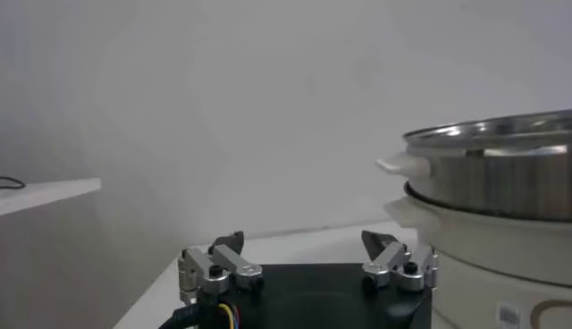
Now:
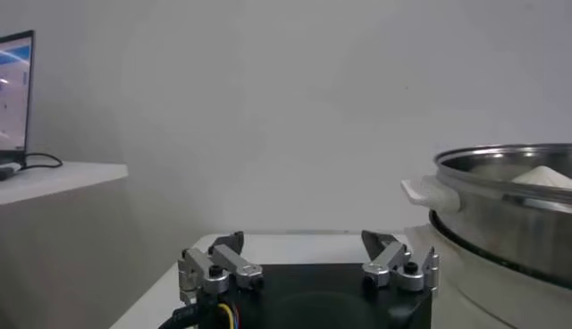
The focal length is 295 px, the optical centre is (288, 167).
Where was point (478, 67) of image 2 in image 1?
[428, 61]
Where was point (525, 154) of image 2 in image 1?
[480, 129]
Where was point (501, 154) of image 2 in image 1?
[460, 130]
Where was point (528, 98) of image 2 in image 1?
[473, 86]
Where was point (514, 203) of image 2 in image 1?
[476, 156]
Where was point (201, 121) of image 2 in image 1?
[172, 132]
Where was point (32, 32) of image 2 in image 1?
out of view
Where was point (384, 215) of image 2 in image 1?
[360, 206]
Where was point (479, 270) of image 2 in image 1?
[455, 224]
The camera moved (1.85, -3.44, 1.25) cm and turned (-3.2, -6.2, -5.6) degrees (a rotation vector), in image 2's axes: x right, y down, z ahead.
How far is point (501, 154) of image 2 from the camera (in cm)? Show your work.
Same point in image 1: (460, 130)
Lens distortion: small
With the camera's turn undone = (460, 130) rotated by (3.2, 6.2, 5.6) degrees = (511, 130)
Disparity in y = 130 - 154 = -24 px
Pixels from centre = 130 - 167 = -37 px
Depth = (focal length * move down - pixels from centre * move ahead) / disparity = (295 * (-3.44) - (-37) * 1.25) / (-24) = (-1014.8 - (-46.25)) / (-24) = -968.55 / (-24) = 40.4 cm
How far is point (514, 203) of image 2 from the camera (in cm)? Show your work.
Same point in image 1: (476, 156)
Lens distortion: small
With the camera's turn undone = (476, 156) rotated by (3.2, 6.2, 5.6) degrees = (526, 160)
Disparity in y = 160 - 203 = -43 px
Pixels from centre = 160 - 167 = -7 px
Depth = (focal length * move down - pixels from centre * move ahead) / disparity = (295 * (-3.44) - (-7) * 1.25) / (-43) = (-1014.8 - (-8.75)) / (-43) = -1006.05 / (-43) = 23.4 cm
